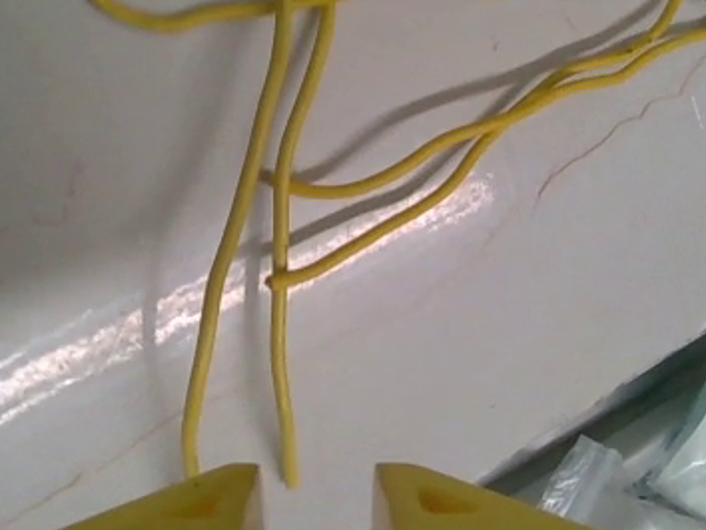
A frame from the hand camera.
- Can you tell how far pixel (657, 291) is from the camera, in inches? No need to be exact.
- 8 inches.
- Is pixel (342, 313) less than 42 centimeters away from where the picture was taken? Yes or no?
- Yes.
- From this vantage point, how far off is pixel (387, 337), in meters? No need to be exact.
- 0.18 meters.
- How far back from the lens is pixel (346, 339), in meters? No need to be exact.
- 0.17 meters.
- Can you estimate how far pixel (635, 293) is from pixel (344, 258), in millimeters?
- 88 millimeters.
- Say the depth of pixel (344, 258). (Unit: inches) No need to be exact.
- 6 inches.
